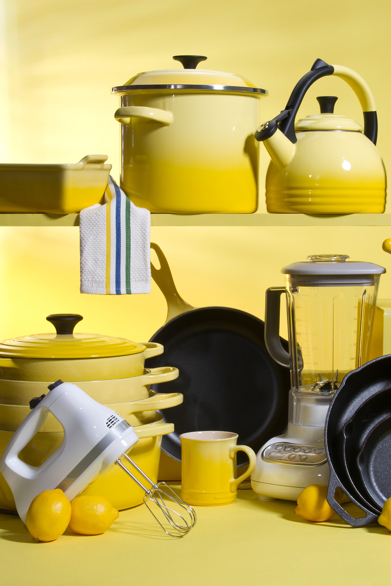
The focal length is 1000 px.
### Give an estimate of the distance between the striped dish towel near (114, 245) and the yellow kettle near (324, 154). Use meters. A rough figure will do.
0.4

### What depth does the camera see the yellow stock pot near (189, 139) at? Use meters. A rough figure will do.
1.5

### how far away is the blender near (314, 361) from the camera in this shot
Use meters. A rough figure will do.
1.7

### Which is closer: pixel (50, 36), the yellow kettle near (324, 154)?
yellow kettle near (324, 154)

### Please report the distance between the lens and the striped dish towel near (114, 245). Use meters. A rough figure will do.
1.5

